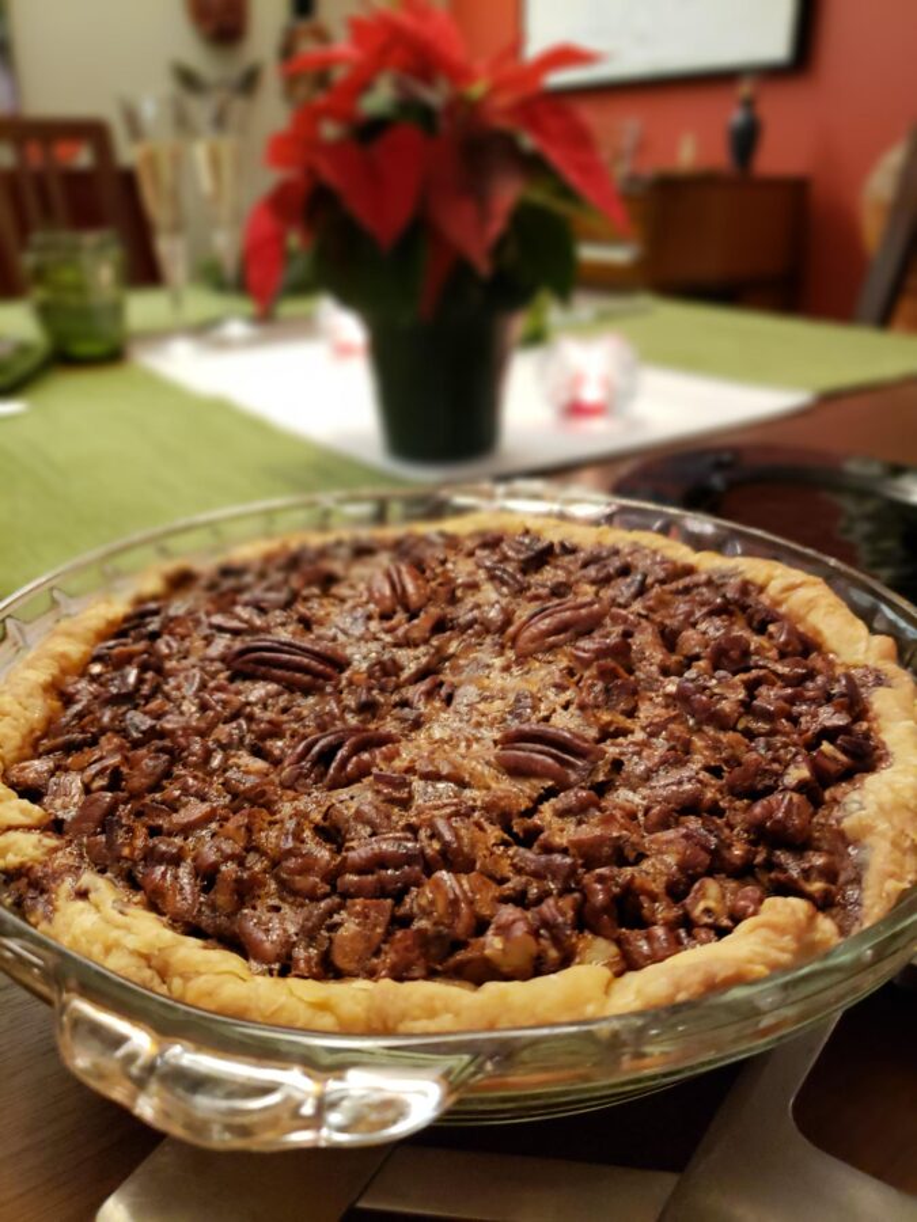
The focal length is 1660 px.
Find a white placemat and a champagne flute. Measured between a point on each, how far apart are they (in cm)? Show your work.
White placemat: at (530, 420), depth ≈ 128.5 cm
Champagne flute: at (162, 185), depth ≈ 149.2 cm
Offset across the image ≈ 39.9 cm
Depth offset = 149.2 − 128.5 = 20.7 cm
Straight-line distance = √(offset across the image² + depth offset²) = √(39.9² + 20.7²) = 44.9 cm
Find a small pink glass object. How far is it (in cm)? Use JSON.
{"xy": [590, 376], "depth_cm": 127.4}
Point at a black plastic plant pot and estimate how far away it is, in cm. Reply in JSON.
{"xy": [440, 384], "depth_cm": 118.4}
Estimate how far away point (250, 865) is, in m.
0.767
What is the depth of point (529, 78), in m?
1.118
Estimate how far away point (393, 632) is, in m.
0.880
